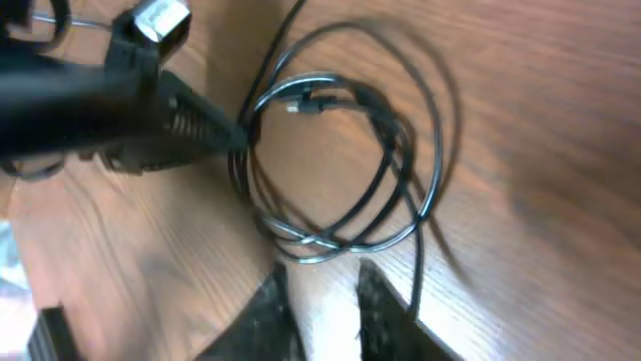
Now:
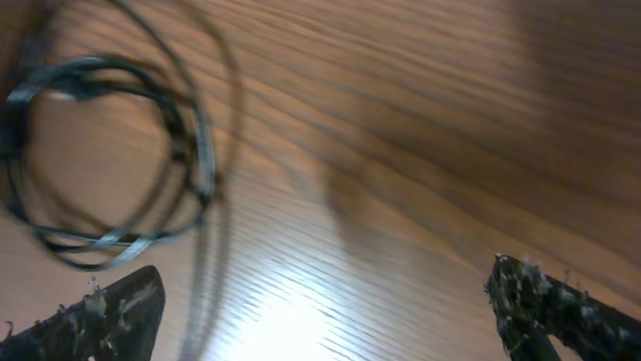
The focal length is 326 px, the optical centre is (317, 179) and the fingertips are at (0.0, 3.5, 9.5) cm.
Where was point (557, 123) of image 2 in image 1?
out of view
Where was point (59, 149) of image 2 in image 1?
[281, 151]
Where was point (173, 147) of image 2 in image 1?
[385, 158]
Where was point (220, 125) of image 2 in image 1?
[425, 138]
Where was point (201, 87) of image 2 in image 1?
[415, 106]
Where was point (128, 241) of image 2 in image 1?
[331, 243]
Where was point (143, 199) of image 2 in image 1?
[351, 205]
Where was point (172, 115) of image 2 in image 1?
[387, 130]
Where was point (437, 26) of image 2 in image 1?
out of view
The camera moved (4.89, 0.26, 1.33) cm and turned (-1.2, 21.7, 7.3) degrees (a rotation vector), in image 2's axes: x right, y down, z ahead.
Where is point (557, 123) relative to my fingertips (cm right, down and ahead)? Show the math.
In image 1: out of view, so can't triangulate
Estimated depth: about 15.2 cm
Right of the camera = (x - centre x) * depth / focal length = (557 - 317) * 15.2 / 326 = 11.2 cm
Down from the camera = (y - centre y) * depth / focal length = (123 - 179) * 15.2 / 326 = -2.6 cm
From the fingertips = (right, down, depth) - fingertips = (11.2, -2.6, 15.2) - (0.0, 3.5, 9.5) = (11.2, -6.1, 5.7) cm
Between the fingers? no
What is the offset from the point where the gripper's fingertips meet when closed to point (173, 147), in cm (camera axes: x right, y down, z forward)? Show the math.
In image 1: (385, 158)
Lens distortion: small
With the camera's turn undone = (385, 158) rotated by (1.2, -21.7, -7.3) degrees = (257, 151)
Disparity in x = 257 - 173 = 84 px
Pixels from centre = 257 - 317 = -60 px
Depth = (focal length * move right - pixels from centre * move ahead) / disparity = (326 * 4.89 - (-60) * 1.33) / 84 = (1594.14 - (-79.8)) / 84 = 1673.94 / 84 = 19.9 cm
Right of the camera = (x - centre x) * depth / focal length = (173 - 317) * 19.9 / 326 = -8.8 cm
Down from the camera = (y - centre y) * depth / focal length = (147 - 179) * 19.9 / 326 = -2.0 cm
From the fingertips = (right, down, depth) - fingertips = (-8.8, -2.0, 19.9) - (0.0, 3.5, 9.5) = (-8.8, -5.5, 10.4) cm
Between the fingers? no
